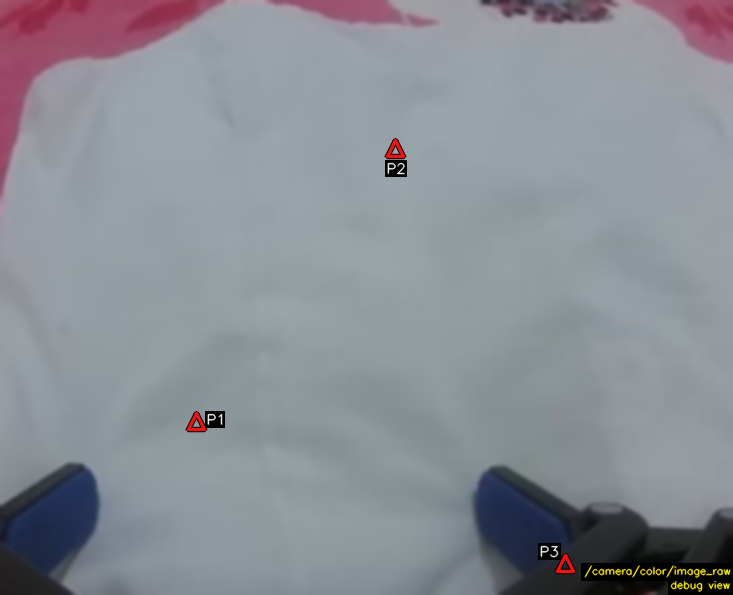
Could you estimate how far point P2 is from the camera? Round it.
About 21 cm.
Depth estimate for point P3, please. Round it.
About 8 cm.
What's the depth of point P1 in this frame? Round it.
About 15 cm.
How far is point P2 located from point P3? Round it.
About 16 cm.
